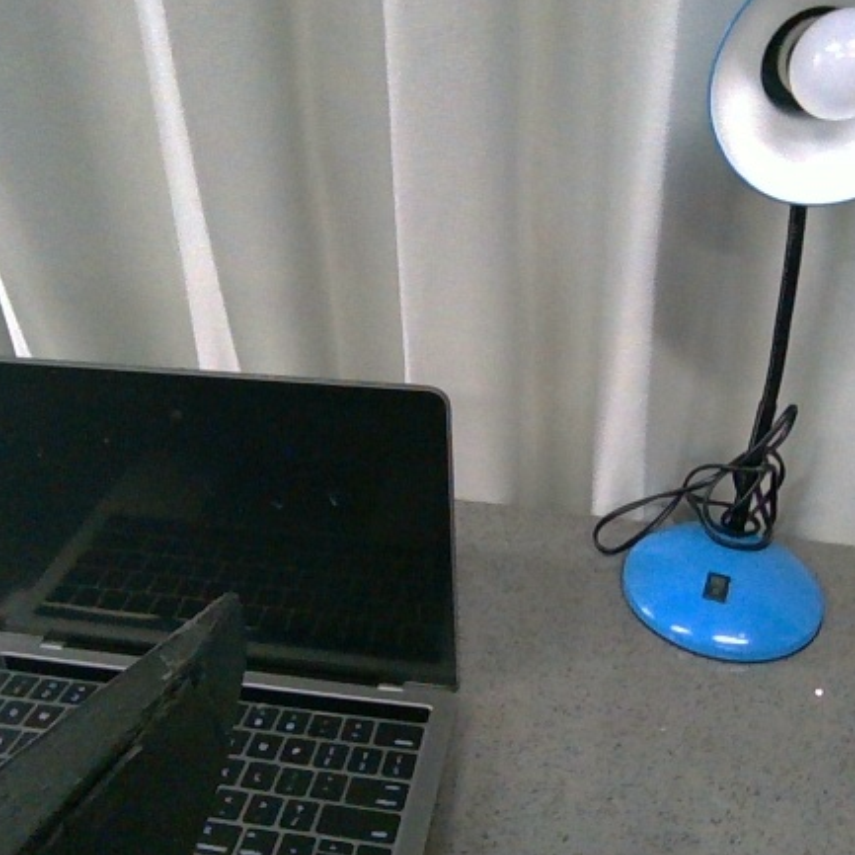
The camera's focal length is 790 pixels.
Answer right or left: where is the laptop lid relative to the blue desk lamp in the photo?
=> left
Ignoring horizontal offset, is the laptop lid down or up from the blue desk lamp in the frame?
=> down
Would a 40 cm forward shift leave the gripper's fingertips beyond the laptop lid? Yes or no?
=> Yes
